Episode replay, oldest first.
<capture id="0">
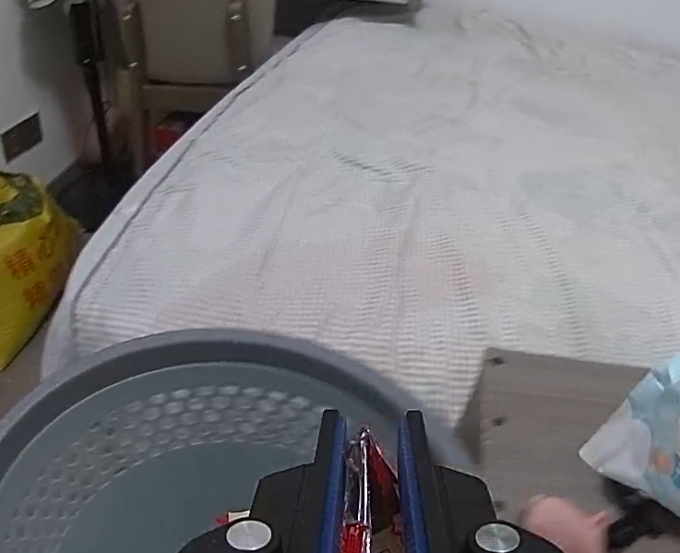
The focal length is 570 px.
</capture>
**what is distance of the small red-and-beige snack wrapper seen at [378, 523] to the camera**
approximately 11 centimeters

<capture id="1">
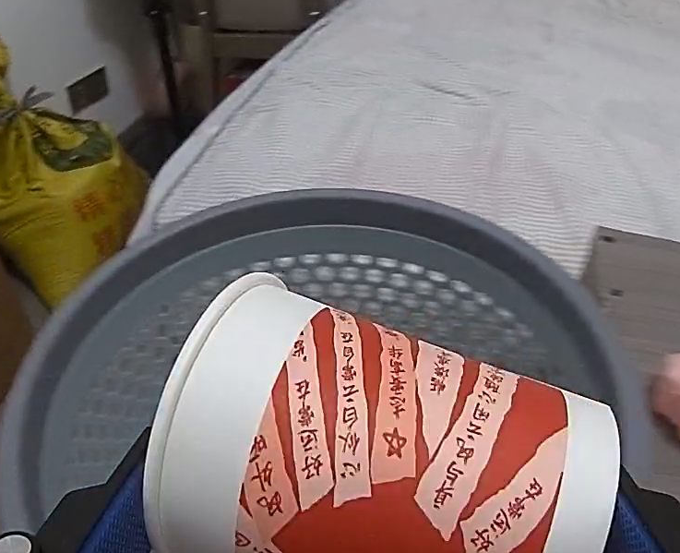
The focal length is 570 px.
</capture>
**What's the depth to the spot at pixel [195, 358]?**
approximately 9 centimeters

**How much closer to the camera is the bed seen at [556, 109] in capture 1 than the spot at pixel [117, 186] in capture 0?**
93 centimeters

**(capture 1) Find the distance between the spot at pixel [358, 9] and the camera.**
approximately 100 centimeters

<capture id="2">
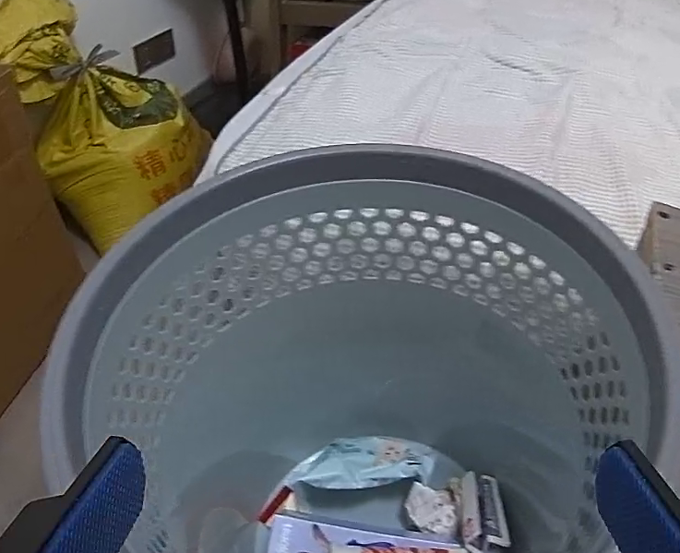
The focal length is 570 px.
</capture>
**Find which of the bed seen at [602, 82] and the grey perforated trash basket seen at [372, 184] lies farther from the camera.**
the bed

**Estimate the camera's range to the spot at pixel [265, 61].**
approximately 146 centimeters

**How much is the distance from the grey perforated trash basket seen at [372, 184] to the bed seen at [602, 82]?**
approximately 50 centimeters

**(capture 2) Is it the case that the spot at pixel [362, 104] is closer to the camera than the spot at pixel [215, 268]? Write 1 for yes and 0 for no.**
0

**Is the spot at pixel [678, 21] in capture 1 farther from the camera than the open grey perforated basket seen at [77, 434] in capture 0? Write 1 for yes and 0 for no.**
1

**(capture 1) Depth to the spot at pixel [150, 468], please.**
approximately 8 centimeters

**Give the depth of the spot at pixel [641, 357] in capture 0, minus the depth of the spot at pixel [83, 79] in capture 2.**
-59 centimeters

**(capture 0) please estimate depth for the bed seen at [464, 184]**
approximately 71 centimeters

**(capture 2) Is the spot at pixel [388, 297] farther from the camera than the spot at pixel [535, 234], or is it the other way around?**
the spot at pixel [388, 297]

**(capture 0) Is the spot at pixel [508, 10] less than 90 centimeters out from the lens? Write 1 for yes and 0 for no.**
0

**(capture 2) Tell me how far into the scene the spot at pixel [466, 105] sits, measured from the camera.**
approximately 59 centimeters

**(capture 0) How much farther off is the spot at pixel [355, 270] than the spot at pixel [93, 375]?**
approximately 28 centimeters

